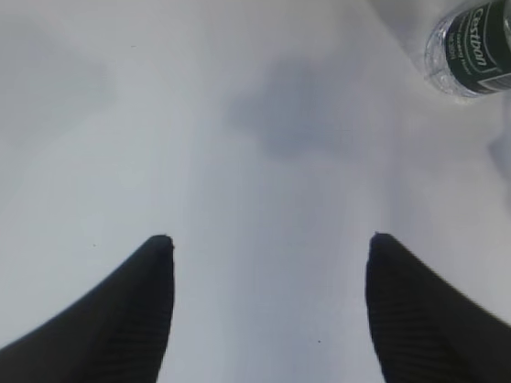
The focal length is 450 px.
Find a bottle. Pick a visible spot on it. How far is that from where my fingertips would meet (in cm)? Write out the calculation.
Where the fingertips would meet: at (271, 266), depth: about 12.0 cm
Bottle: at (495, 48), depth: about 24.8 cm
Ahead = object depth - fingertip depth = 24.8 - 12.0 = 12.8 cm
Right of the fingertips: about 12.5 cm
Down from the fingertips: about -8.6 cm
Straight-line distance = sqrt(ahead^2 + right^2 + down^2) = sqrt(12.8^2 + 12.5^2 + (-8.6)^2) = 19.9 cm
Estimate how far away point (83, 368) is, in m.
0.065
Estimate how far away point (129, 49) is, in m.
0.271
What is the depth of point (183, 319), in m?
0.273
